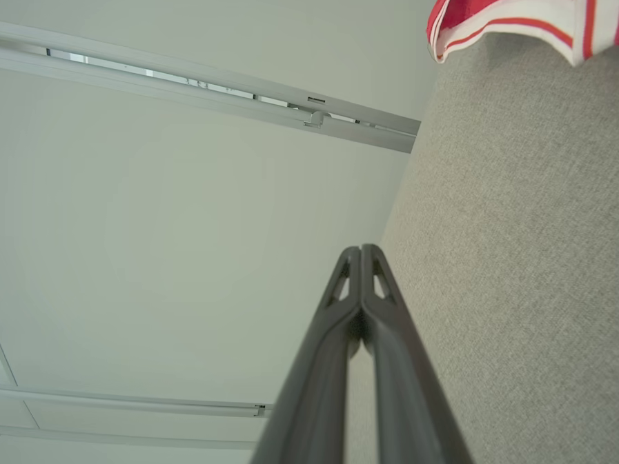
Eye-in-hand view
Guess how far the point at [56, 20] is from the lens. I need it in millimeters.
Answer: 632 millimeters
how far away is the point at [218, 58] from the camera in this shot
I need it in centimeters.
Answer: 66.3 centimeters
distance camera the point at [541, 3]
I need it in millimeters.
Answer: 154 millimeters
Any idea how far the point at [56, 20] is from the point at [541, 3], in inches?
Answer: 30.9 inches
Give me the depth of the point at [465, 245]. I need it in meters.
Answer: 0.248 meters
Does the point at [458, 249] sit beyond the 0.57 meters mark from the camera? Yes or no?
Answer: no
